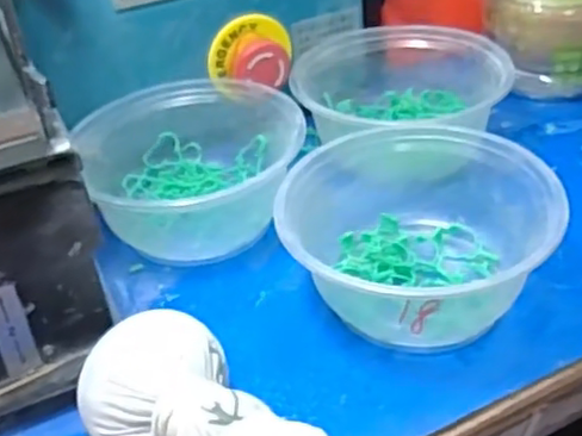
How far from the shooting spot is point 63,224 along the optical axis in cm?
31.9

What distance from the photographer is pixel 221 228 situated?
0.44 metres

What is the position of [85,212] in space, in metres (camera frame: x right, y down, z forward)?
(-0.086, -0.002, 0.322)

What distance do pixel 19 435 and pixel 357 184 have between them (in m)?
0.22

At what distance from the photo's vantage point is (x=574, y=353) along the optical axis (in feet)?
1.18

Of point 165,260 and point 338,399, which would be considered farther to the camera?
point 165,260

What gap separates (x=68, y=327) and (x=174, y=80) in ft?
0.64

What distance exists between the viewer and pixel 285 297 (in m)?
0.41

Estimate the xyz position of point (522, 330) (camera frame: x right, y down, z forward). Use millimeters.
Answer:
(114, 55, 374)

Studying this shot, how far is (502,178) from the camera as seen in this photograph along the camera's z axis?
39.7 cm

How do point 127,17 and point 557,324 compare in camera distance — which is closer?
point 557,324

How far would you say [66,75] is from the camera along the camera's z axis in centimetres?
45.9

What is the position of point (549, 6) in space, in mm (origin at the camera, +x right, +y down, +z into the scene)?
(176, -144, 518)

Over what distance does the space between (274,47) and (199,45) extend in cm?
4.8

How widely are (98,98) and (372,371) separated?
24.2 centimetres

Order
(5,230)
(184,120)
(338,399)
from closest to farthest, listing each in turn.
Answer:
(5,230) → (338,399) → (184,120)

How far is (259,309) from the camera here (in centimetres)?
40.2

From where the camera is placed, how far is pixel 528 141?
0.51 metres

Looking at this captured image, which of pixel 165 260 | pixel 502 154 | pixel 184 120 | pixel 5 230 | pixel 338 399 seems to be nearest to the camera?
pixel 5 230

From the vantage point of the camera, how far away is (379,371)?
0.36 m

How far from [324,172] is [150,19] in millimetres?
154

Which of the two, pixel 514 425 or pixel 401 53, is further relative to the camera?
pixel 401 53

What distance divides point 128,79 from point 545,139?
0.904 feet
